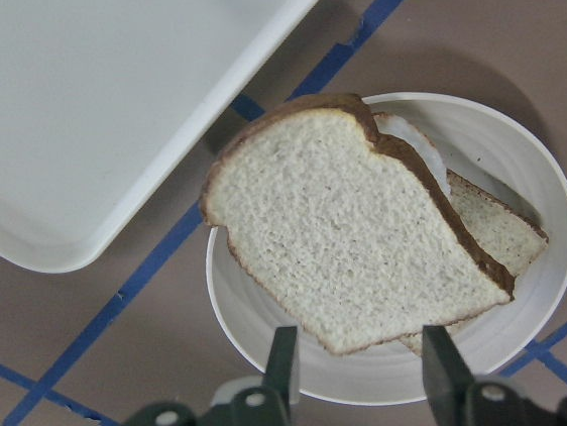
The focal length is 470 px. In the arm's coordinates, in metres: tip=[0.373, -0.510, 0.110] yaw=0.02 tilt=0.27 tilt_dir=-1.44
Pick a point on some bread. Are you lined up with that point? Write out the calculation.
Bread: at (337, 216)
Going straight down, the gripper lands at: (346, 261)
Error right in the image ≈ -0.004 m
Error up in the image ≈ 0.024 m
Image right, in the arm's axes = (cos(yaw), sin(yaw)) = (cos(0.02), sin(0.02)) = (1.000, 0.020)
Image up, in the arm's axes = (-sin(yaw), cos(yaw)) = (-0.020, 1.000)
Move = error right × image right + error up × image up = -0.004 × (1.000, 0.020) + 0.024 × (-0.020, 1.000) = (-0.004, 0.024) m
New position = tip + move = (0.373, -0.510) + (-0.004, 0.024) = (0.369, -0.486) m
Length of the move = √((-0.004)² + 0.024²) = 0.024 m
Lined up (within 0.02 m)? 0.024 ≥ 0.02, so no
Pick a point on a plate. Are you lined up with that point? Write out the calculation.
Plate: at (480, 143)
Going straight down, the gripper lands at: (346, 261)
Error right in the image ≈ 0.073 m
Error up in the image ≈ 0.042 m
Image right, in the arm's axes = (cos(yaw), sin(yaw)) = (cos(0.02), sin(0.02)) = (1.000, 0.020)
Image up, in the arm's axes = (-sin(yaw), cos(yaw)) = (-0.020, 1.000)
Move = error right × image right + error up × image up = 0.073 × (1.000, 0.020) + 0.042 × (-0.020, 1.000) = (0.072, 0.043) m
New position = tip + move = (0.373, -0.510) + (0.072, 0.043) = (0.445, -0.467) m
Length of the move = √(0.072² + 0.043²) = 0.084 m
Lined up (within 0.02 m)? 0.084 ≥ 0.02, so no
